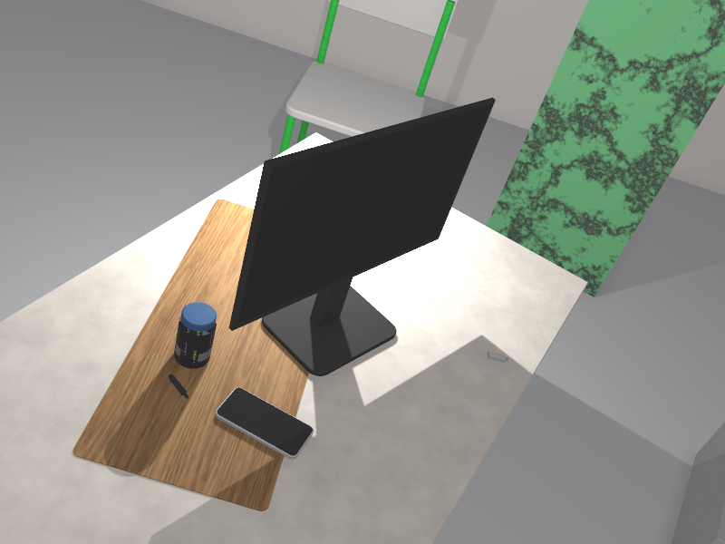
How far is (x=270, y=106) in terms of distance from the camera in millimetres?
3420

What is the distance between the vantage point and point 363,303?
1510 mm

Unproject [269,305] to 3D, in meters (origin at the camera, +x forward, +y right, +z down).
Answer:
(1.234, -0.148, 0.053)

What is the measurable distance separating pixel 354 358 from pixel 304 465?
0.828 ft

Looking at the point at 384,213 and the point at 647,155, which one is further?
the point at 647,155

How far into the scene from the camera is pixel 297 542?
3.623ft

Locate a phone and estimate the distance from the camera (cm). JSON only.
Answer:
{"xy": [265, 422], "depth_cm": 123.5}

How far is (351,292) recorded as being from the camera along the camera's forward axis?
1524 millimetres

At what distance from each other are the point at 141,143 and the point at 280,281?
194.9cm

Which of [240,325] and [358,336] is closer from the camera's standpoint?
[240,325]

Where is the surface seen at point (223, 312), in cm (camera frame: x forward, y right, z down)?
(140.7, -25.2, 7.3)

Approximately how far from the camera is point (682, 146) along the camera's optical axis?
8.337 feet

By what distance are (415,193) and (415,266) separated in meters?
0.339

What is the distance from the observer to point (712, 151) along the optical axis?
3.804 meters

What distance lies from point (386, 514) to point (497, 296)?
2.043 feet

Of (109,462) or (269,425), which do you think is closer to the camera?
(109,462)

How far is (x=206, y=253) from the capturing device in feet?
4.972

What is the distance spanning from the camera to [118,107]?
3102mm
